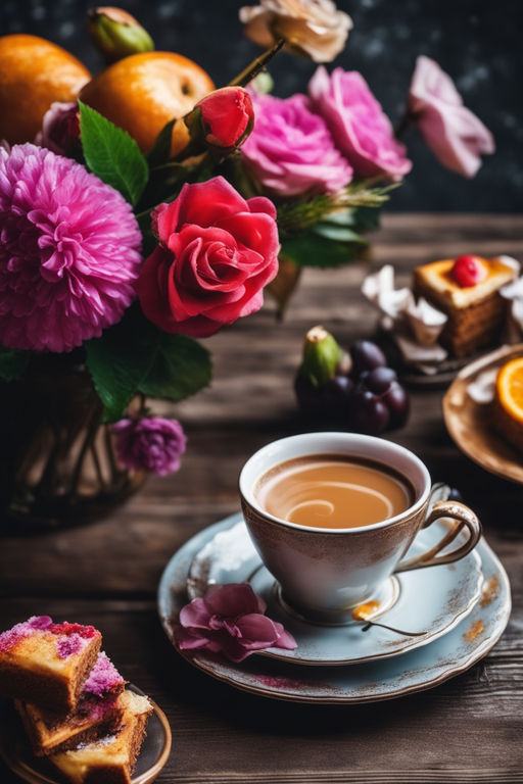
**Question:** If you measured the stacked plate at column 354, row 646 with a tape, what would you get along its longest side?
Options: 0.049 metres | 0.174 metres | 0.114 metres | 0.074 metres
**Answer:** 0.174 metres

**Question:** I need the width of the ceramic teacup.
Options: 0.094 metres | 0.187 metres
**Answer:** 0.094 metres

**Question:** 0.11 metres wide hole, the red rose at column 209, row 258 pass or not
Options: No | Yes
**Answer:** Yes

